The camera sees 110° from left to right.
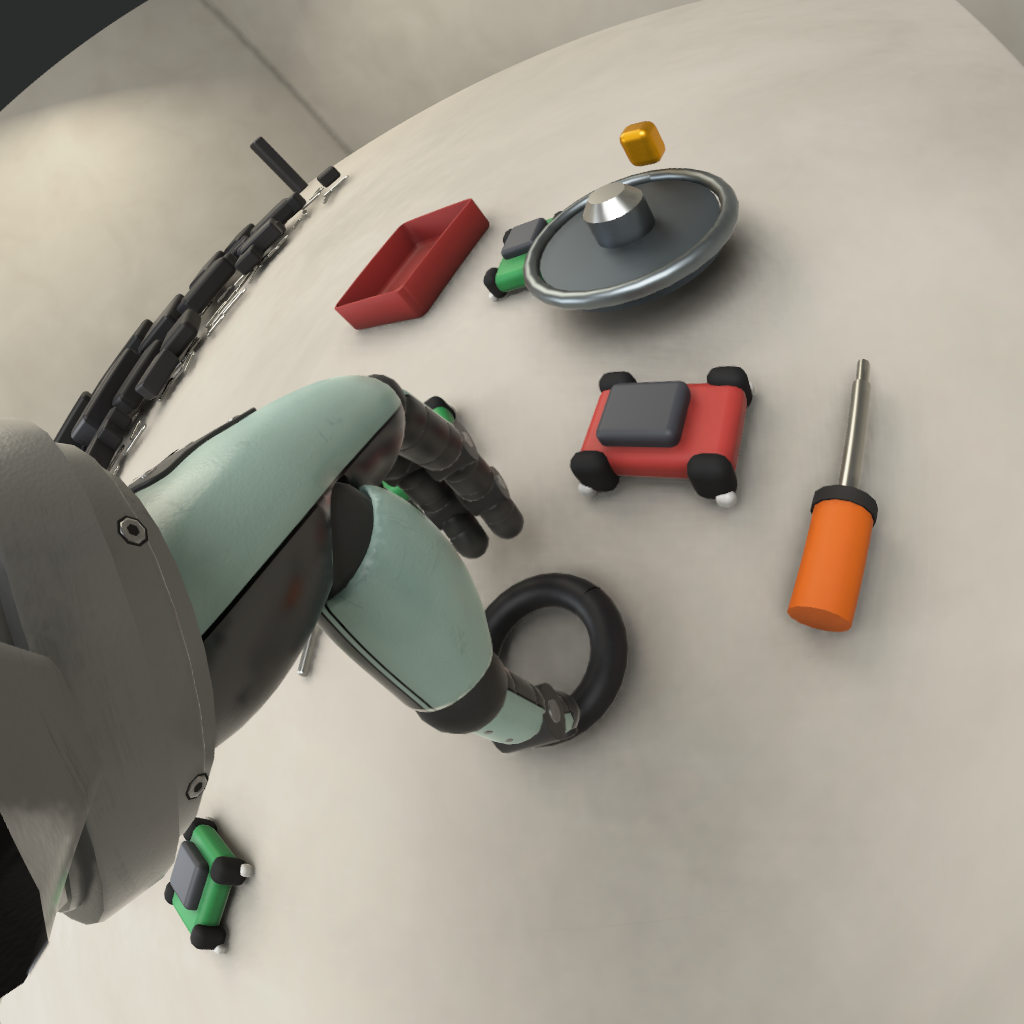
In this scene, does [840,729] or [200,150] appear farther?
[200,150]

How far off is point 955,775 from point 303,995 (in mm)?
288

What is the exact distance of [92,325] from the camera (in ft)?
6.259

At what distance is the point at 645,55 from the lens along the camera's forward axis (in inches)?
22.20

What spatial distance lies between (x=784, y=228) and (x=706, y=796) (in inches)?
11.45

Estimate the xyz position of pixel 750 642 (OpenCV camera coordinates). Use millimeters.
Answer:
(81, 44, 164)

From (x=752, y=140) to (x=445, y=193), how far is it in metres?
0.401

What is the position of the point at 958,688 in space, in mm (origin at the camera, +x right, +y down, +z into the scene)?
(137, 54, 116)

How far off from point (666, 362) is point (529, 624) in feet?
0.465

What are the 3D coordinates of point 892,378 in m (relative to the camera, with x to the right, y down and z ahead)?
(0.157, -0.055, 0.176)

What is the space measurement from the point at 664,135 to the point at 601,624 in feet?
1.443

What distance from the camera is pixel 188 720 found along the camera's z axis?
0.153 feet

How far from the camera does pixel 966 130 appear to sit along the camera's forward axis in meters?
0.202

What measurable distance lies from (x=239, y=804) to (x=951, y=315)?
452 millimetres

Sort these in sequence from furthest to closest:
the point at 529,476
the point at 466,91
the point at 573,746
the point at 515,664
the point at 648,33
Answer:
the point at 466,91, the point at 648,33, the point at 529,476, the point at 515,664, the point at 573,746

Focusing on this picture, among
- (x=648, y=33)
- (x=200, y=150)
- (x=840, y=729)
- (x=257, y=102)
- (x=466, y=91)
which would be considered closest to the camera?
(x=840, y=729)

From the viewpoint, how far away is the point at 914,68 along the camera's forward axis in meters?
0.258

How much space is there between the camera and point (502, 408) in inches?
11.66

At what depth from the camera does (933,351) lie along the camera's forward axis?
0.169 meters

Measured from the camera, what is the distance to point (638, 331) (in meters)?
0.269

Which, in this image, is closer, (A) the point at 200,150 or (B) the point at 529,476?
(B) the point at 529,476

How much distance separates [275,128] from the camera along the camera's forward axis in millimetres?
2341

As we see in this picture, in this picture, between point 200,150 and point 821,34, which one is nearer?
point 821,34
